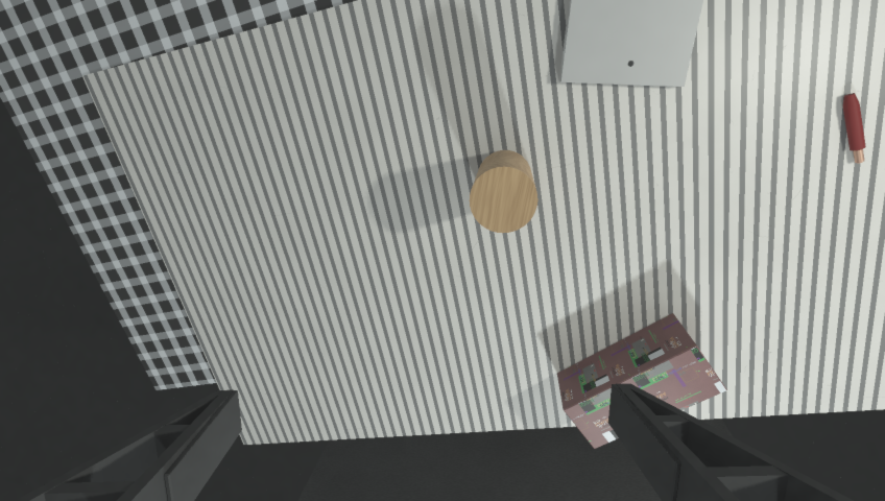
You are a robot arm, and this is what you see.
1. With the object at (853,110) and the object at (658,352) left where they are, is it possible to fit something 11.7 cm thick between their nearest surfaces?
yes
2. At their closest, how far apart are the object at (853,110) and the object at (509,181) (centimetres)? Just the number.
22.3
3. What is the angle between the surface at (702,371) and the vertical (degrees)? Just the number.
90
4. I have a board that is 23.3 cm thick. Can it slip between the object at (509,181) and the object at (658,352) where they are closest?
no
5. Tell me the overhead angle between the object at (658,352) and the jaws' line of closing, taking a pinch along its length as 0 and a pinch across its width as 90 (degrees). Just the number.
39
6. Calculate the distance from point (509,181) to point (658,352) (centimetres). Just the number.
20.1
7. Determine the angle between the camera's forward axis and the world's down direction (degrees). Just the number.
22
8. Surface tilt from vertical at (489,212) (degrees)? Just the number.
90
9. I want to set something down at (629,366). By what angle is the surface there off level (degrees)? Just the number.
90
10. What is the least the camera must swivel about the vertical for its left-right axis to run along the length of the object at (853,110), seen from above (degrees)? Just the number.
66
